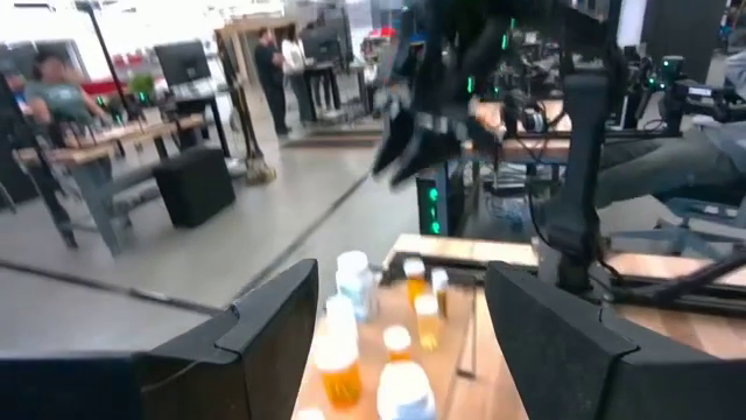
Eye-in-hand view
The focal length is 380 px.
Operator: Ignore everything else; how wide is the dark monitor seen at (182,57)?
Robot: Maybe 43 centimetres.
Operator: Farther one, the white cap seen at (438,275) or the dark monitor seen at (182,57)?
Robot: Probably the dark monitor.
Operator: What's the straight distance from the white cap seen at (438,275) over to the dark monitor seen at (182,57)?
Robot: It's about 397 centimetres.
